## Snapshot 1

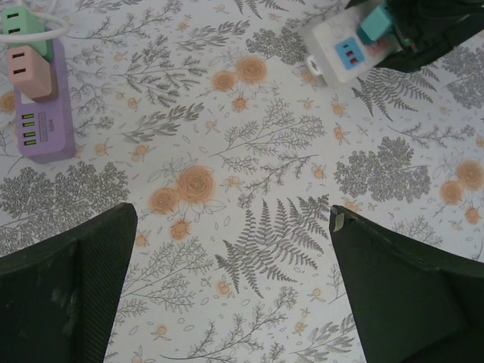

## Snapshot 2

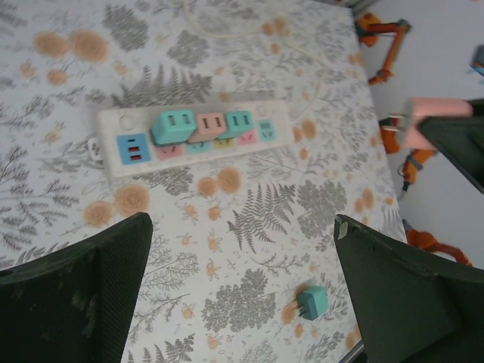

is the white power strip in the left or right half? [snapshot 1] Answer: right
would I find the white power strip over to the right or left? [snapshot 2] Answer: left
